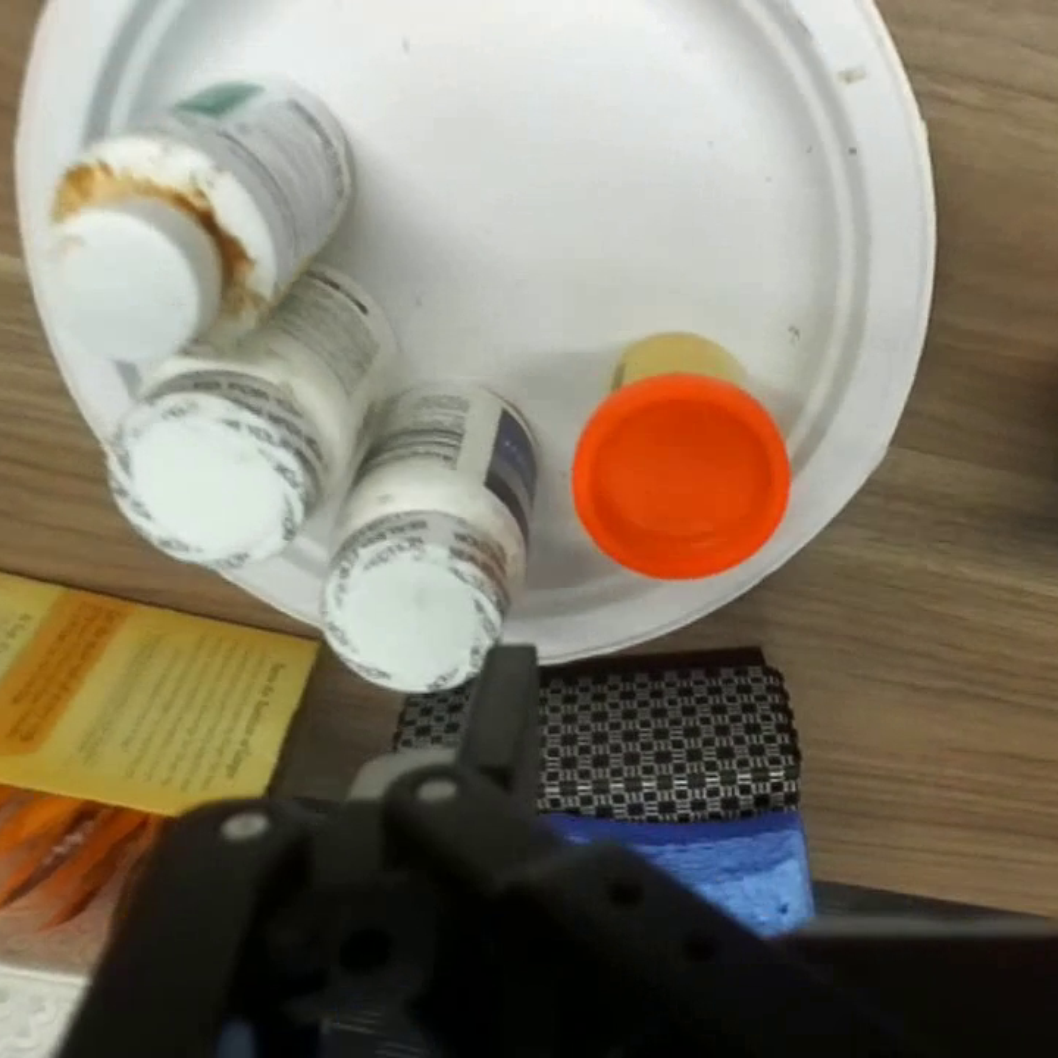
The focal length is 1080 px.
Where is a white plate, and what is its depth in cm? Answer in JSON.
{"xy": [591, 178], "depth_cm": 26.7}
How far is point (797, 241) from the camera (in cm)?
27.3
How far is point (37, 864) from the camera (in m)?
0.311
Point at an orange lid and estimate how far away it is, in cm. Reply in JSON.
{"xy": [682, 478], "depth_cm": 24.9}
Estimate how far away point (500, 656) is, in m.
0.149
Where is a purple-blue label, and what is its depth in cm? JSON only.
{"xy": [509, 465], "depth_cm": 27.0}
